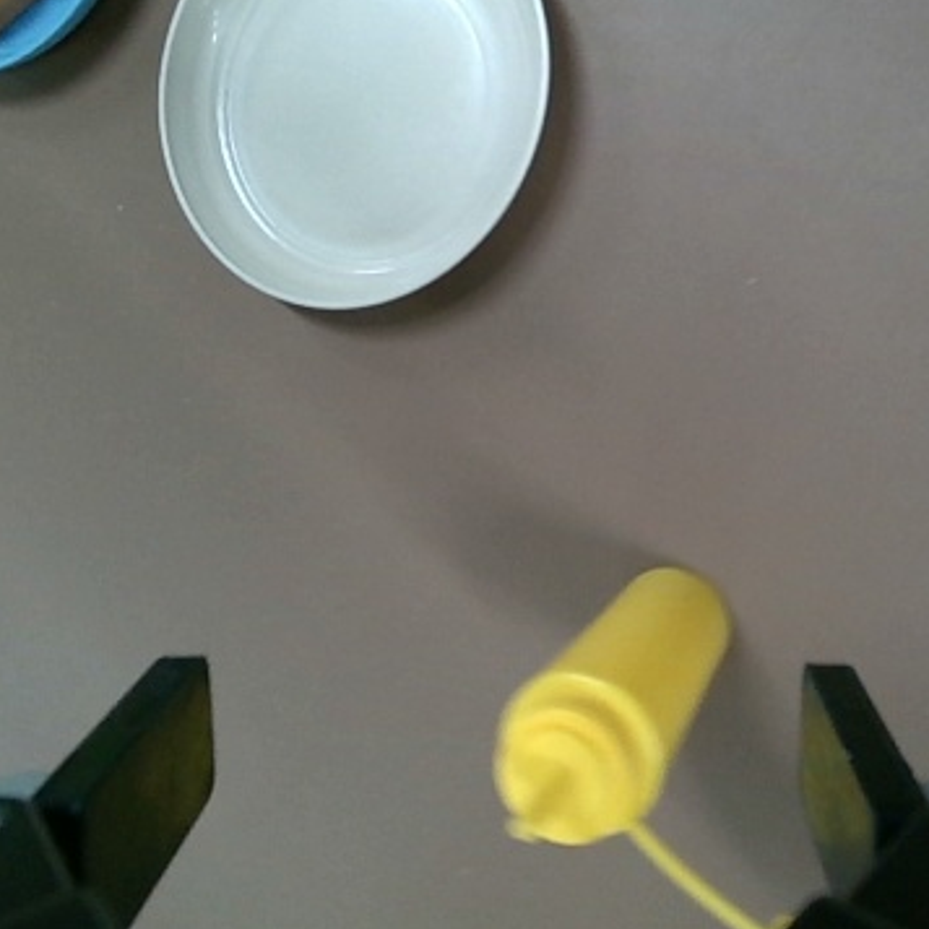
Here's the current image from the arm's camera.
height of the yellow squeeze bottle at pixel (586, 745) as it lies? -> 154 mm.
